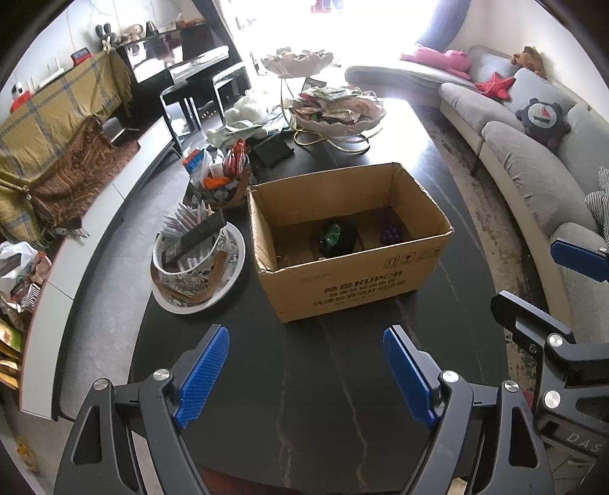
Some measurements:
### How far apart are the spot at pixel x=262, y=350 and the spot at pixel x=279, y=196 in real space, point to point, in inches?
Straight line: 9.1 in.

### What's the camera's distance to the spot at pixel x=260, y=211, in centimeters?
32.5 cm from the camera.

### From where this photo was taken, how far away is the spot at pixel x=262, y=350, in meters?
Close to 0.344 m.

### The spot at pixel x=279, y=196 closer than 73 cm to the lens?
Yep.

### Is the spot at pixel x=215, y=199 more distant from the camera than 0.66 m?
Nope.

